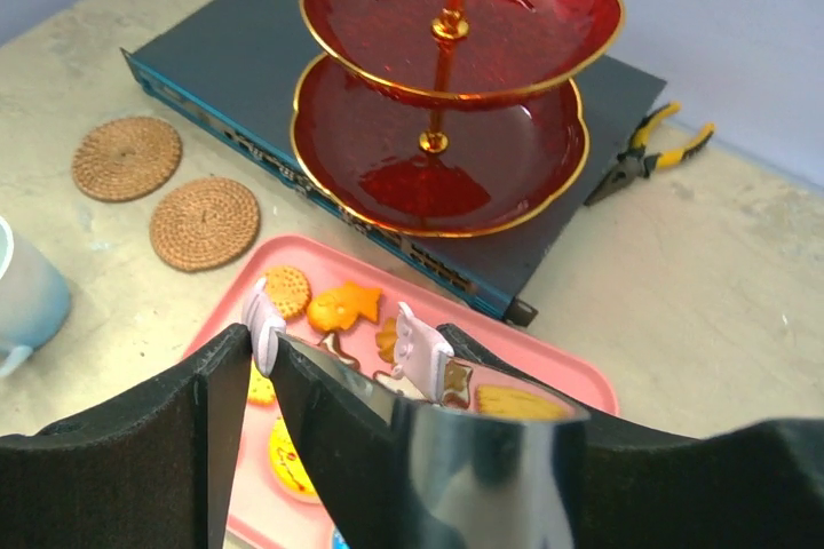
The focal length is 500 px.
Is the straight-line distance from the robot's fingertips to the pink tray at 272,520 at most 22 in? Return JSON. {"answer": true}
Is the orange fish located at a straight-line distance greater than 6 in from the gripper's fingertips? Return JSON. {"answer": true}
